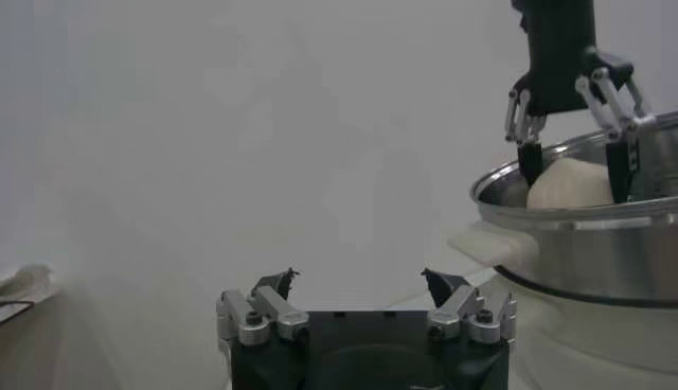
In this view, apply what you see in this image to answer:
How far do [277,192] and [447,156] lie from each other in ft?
1.04

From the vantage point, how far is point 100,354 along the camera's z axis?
23.52 inches

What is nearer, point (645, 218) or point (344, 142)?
point (645, 218)

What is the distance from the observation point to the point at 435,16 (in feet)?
1.98

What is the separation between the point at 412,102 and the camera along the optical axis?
2.034 ft

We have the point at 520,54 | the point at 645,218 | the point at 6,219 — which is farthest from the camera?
the point at 520,54

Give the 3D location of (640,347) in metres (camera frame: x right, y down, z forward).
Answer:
(0.214, 0.107, 0.246)

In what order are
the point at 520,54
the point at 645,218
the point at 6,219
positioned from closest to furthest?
the point at 645,218, the point at 6,219, the point at 520,54

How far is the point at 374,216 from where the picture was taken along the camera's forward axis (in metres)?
0.64

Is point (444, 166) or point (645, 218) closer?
point (645, 218)

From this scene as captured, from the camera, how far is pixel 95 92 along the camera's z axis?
538 millimetres

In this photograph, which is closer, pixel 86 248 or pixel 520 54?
pixel 86 248

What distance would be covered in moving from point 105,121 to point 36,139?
0.342ft

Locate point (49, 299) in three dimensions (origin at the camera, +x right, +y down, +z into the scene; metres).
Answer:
(-0.483, 0.170, 0.571)

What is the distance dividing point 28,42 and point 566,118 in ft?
3.03

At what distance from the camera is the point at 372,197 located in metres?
0.63

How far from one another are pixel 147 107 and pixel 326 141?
293 mm

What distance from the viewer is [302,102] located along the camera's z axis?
59.0cm

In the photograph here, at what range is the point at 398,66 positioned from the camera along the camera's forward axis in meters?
0.61

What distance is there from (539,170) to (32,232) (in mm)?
726

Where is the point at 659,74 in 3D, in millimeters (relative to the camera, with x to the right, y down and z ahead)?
(616, -235, 667)

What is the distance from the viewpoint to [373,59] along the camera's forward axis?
599mm

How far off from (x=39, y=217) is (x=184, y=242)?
0.22 m
